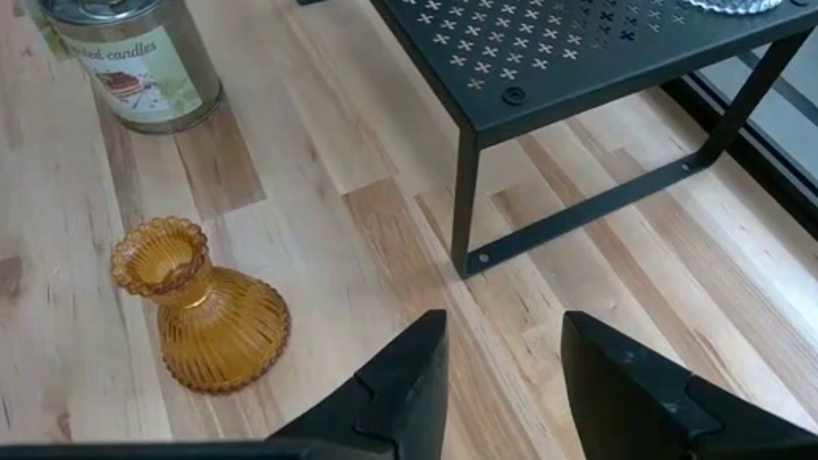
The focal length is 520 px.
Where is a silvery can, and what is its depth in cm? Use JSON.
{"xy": [111, 0], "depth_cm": 30.3}
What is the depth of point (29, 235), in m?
0.314
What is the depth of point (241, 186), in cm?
34.2
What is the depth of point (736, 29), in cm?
24.3
